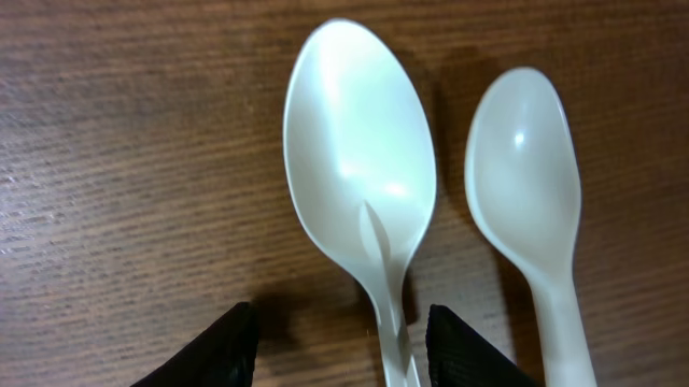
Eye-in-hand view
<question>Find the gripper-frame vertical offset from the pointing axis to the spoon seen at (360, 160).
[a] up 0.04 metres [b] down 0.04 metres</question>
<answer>a</answer>
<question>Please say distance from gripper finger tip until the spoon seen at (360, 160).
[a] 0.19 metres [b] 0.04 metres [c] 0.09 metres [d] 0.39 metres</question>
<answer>b</answer>
